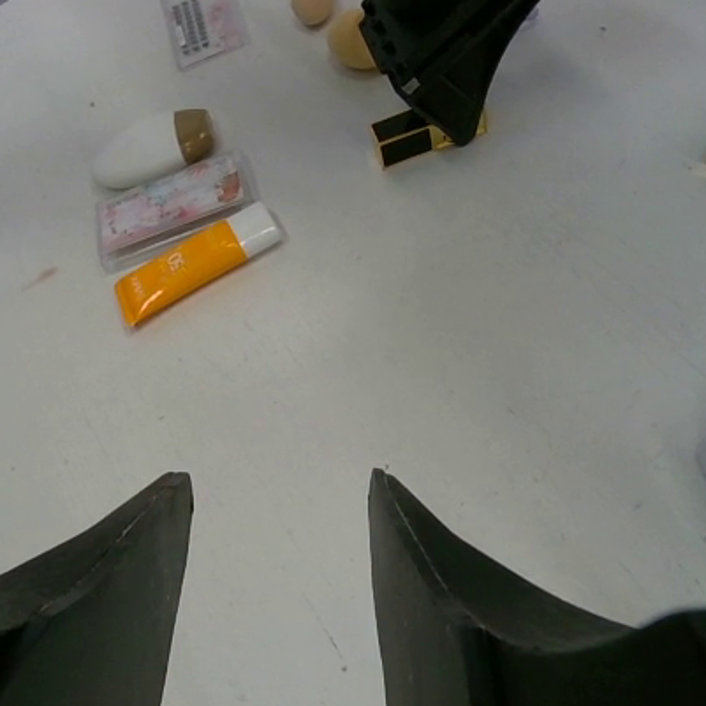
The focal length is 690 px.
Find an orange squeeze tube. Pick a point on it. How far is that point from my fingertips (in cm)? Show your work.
Where the fingertips would meet: at (279, 490), depth ~ 14.9 cm
Orange squeeze tube: at (235, 240), depth ~ 44.8 cm
Forward = object depth - fingertip depth = 44.8 - 14.9 = 29.9 cm
Right of the fingertips ~ -4.2 cm
Down from the fingertips ~ -12.9 cm
Straight-line distance = sqrt(forward**2 + right**2 + down**2) = sqrt(29.9**2 + (-4.2)**2 + (-12.9)**2) = 32.8 cm
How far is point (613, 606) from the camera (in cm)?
30.7
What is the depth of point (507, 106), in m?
0.46
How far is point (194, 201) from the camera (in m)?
0.48
